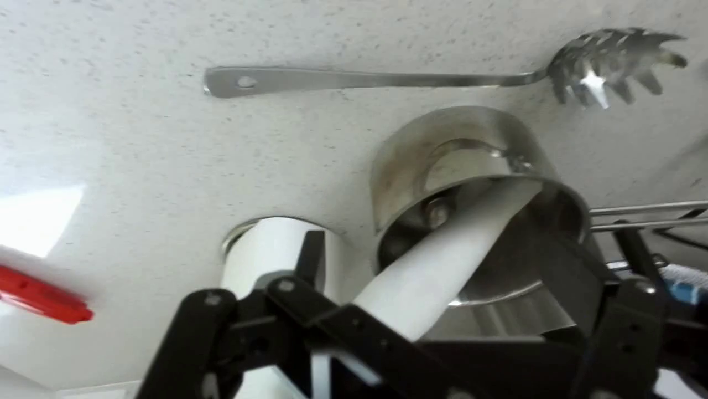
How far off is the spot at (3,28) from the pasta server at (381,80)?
10.4in
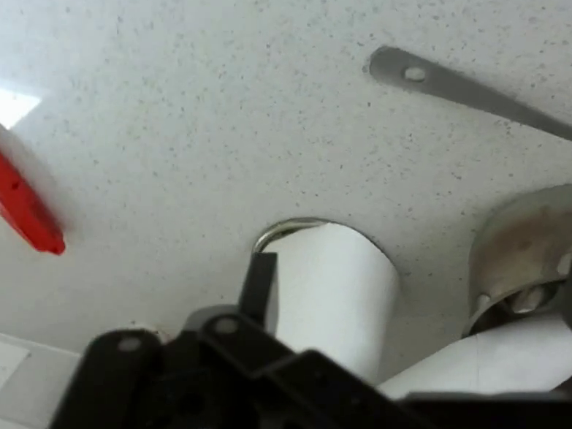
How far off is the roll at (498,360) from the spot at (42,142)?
16.5in
